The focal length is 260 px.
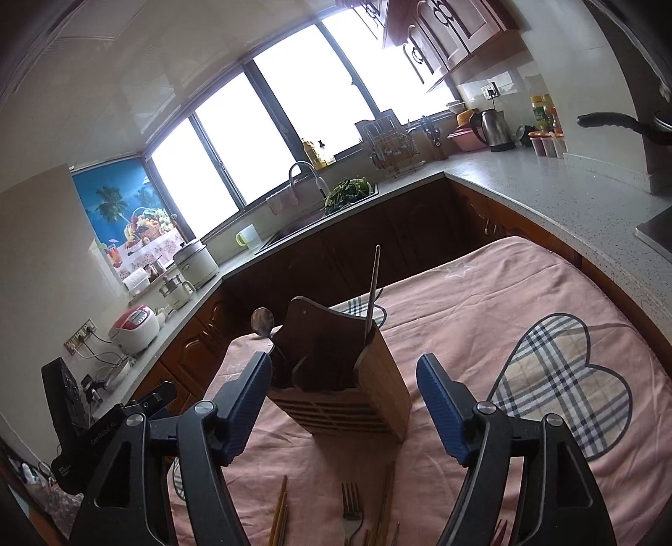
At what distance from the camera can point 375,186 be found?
4.774ft

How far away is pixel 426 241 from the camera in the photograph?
1.275m

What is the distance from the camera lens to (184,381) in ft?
3.352

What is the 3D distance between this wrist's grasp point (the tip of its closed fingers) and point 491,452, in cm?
8.7

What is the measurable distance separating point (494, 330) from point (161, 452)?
1.256 ft

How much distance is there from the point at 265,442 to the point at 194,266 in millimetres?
1545

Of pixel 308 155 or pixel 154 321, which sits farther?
pixel 308 155

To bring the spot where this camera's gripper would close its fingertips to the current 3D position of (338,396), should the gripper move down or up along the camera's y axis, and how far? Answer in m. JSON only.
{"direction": "down", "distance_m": 0.066}

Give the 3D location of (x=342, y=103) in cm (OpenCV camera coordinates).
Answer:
(0.7, -137.2, 157.5)

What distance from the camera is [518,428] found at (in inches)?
2.57

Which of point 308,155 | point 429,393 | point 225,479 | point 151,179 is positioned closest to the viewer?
point 429,393

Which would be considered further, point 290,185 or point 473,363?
point 290,185

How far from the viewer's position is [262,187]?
6.452 feet

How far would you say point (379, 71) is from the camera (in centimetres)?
140.5

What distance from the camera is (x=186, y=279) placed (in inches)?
60.48

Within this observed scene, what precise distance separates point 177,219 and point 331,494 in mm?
2608

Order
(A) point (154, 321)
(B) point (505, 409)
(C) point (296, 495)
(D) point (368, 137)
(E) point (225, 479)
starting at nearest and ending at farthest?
1. (B) point (505, 409)
2. (C) point (296, 495)
3. (E) point (225, 479)
4. (A) point (154, 321)
5. (D) point (368, 137)

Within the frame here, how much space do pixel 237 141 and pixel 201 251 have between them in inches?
38.73

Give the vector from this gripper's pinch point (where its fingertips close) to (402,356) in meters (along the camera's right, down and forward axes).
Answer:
(0.092, 0.067, 0.249)

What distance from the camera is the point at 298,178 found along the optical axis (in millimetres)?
1708

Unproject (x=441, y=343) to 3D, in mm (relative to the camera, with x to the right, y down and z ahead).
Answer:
(147, 82, 356)

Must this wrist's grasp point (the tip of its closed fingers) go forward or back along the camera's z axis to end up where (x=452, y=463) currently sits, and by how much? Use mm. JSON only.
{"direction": "forward", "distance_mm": 77}

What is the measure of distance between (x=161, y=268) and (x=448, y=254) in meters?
2.035

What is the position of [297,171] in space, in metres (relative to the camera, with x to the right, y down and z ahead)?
(-0.323, -0.853, 1.750)

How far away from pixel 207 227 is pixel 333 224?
155.2 cm

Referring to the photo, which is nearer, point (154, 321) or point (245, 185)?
point (154, 321)

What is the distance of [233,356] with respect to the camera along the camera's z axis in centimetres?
62.6
